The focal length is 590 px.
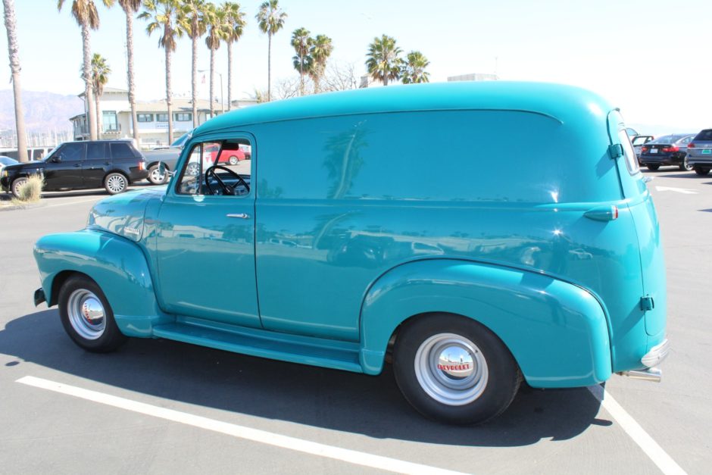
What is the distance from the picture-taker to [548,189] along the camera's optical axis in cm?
346

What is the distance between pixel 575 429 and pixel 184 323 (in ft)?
10.2

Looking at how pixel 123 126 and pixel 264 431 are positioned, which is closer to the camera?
pixel 264 431

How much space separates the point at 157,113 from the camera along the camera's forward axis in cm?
6981

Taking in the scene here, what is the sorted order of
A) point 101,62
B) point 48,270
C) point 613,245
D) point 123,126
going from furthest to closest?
point 123,126 > point 101,62 > point 48,270 > point 613,245

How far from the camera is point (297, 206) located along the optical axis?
13.8 feet

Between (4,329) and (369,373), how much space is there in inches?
167

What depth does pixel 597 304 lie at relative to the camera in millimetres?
3342

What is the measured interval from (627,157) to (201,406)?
337 centimetres

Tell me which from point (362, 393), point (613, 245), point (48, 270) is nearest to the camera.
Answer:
point (613, 245)

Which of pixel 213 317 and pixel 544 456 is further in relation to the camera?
pixel 213 317

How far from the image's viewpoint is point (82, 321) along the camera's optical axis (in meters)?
5.33

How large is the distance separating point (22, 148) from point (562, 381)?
24877mm

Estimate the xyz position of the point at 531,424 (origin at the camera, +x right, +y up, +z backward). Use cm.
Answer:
(115, -122, -383)

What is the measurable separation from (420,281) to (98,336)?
3.18m

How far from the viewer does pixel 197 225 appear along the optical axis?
4594 mm

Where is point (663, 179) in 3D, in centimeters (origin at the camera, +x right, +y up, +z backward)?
(1096, 208, -2083)

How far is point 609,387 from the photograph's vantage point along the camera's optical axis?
14.5 feet

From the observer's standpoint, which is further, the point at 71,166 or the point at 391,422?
the point at 71,166

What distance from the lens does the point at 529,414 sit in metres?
3.97

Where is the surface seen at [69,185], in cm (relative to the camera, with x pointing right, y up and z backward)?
(-927, 169, -1892)

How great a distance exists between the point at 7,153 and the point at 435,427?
1680 inches

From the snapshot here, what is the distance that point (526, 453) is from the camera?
136 inches
